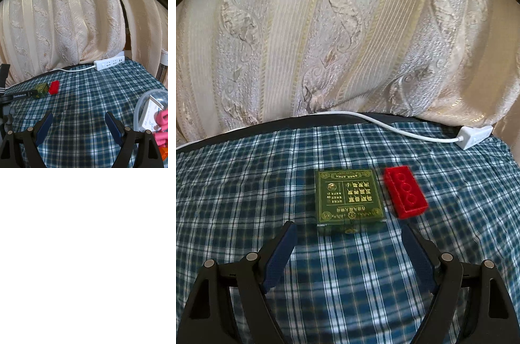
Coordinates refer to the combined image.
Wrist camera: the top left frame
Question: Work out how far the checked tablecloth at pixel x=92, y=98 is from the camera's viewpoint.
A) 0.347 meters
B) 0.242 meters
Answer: B

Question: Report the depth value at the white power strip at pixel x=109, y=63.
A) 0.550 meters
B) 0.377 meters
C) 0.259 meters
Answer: B

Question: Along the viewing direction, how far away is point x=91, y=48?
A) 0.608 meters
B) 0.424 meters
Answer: B

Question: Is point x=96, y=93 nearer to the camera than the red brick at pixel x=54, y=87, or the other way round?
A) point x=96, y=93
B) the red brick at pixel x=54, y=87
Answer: A

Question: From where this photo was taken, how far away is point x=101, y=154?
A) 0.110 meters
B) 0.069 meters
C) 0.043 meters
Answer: A

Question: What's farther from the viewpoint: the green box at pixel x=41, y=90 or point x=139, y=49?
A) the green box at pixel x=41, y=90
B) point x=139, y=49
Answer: B

